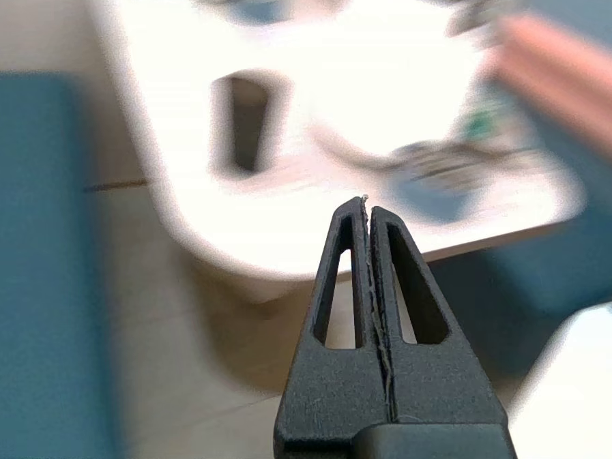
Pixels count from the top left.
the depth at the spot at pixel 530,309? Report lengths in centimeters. Around 100.5 centimeters.
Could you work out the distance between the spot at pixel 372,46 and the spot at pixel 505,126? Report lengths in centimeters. Around 32.6 centimeters.
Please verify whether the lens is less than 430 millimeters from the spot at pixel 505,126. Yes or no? No.
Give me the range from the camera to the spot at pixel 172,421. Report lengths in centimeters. Around 105.8 centimeters.
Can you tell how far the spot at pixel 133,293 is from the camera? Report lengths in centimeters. Around 131.6 centimeters.
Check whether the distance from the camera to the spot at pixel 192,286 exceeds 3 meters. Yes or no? No.
